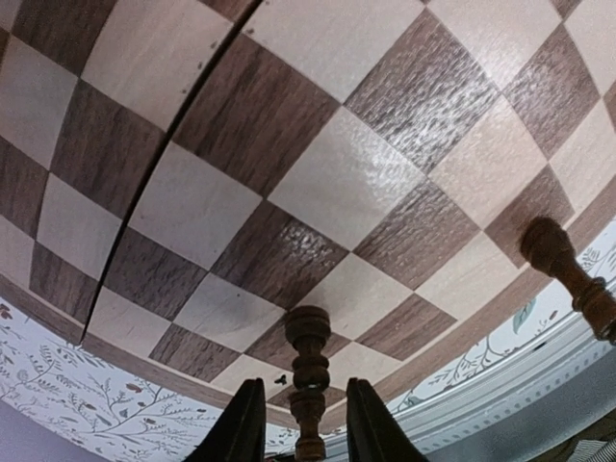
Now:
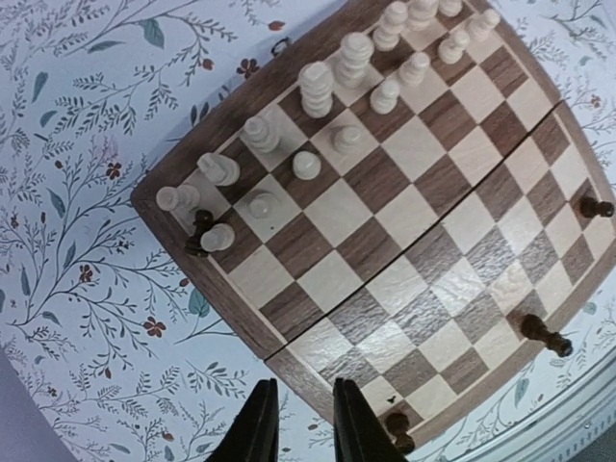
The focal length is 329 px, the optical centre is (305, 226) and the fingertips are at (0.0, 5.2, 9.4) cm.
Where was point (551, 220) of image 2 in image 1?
[576, 4]
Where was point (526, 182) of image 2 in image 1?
out of view
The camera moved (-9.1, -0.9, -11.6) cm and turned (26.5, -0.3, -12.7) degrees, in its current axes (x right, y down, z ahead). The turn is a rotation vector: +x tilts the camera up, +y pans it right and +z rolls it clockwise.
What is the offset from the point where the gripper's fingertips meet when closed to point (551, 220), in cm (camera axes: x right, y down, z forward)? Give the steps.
Match in image 1: (576, 4)
Lens distortion: too large to triangulate
Depth ≈ 18.8 cm
Right of the camera ≈ 17.4 cm
Down from the camera ≈ -0.4 cm
From the fingertips = (right, down, depth) - fingertips = (17.4, -0.4, 18.8) - (0.0, 5.2, 9.4) = (17.4, -5.6, 9.4) cm
Between the fingers? no
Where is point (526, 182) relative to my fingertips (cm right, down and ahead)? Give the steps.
Match in image 1: out of view, so can't triangulate
Depth ≈ 18.6 cm
Right of the camera ≈ 14.9 cm
Down from the camera ≈ -3.0 cm
From the fingertips = (right, down, depth) - fingertips = (14.9, -3.0, 18.6) - (0.0, 5.2, 9.4) = (14.9, -8.2, 9.2) cm
Between the fingers? no
